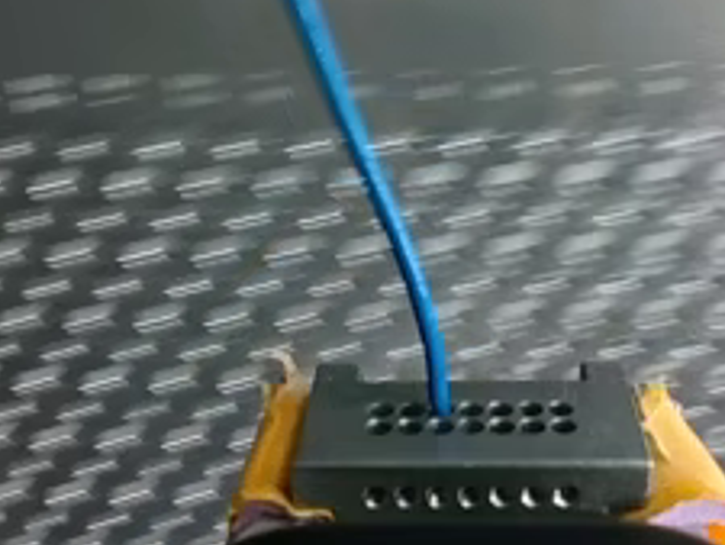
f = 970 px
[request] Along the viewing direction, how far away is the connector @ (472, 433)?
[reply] Measured from the camera, the connector @ (472, 433) is 11.4 cm away.
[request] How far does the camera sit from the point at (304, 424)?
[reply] Seen from the camera, the point at (304, 424) lies at a depth of 12.0 cm.
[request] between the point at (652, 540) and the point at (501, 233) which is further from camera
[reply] When the point at (652, 540) and the point at (501, 233) are compared by camera distance, the farther is the point at (501, 233).
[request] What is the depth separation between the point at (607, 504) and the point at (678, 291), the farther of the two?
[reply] Taking the point at (607, 504) as the reference, the point at (678, 291) is farther away by 14.9 cm.
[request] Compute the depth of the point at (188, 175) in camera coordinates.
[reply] From the viewpoint of this photo, the point at (188, 175) is 26.3 cm away.
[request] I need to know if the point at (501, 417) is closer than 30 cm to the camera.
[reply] Yes.
